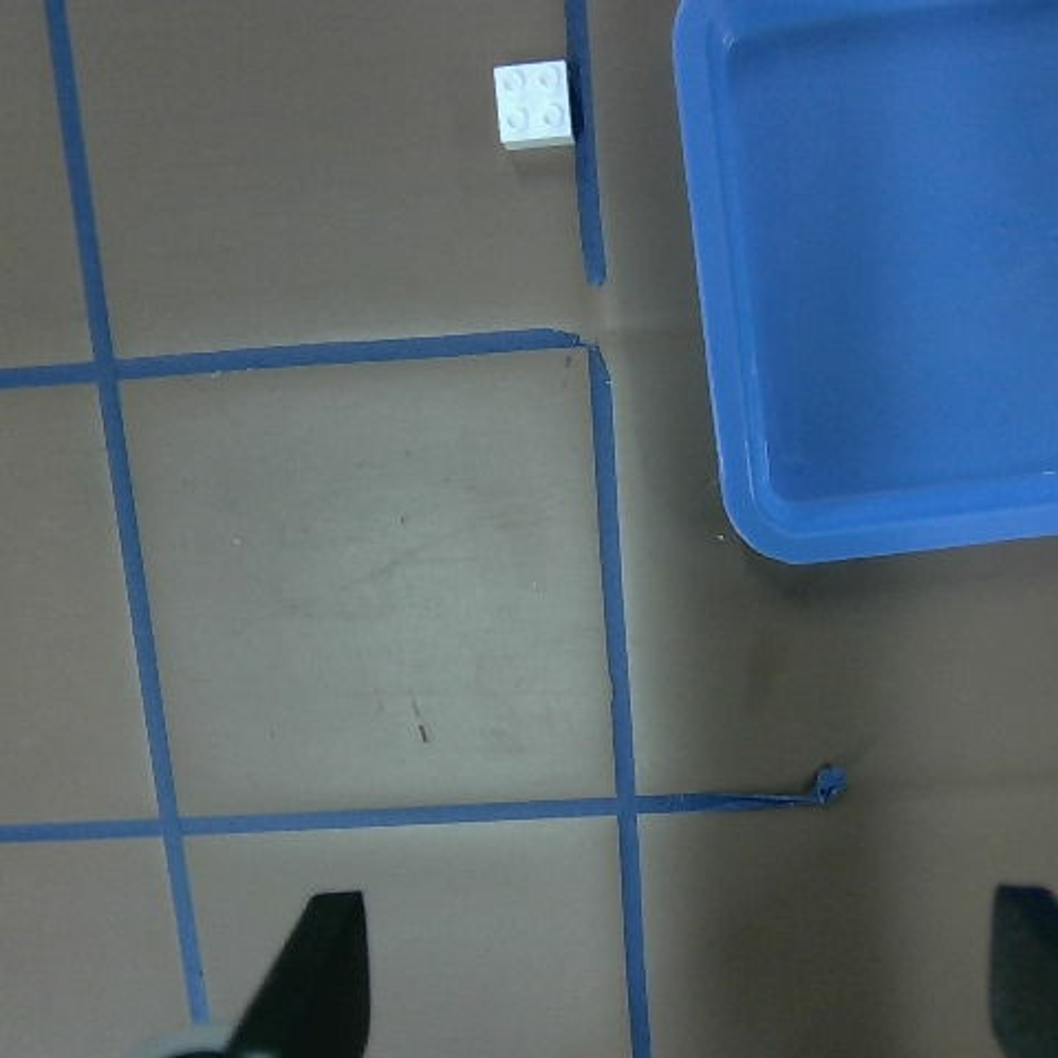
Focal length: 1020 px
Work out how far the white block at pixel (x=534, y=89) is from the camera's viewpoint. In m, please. 0.450 m.
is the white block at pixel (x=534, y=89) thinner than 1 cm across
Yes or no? No.
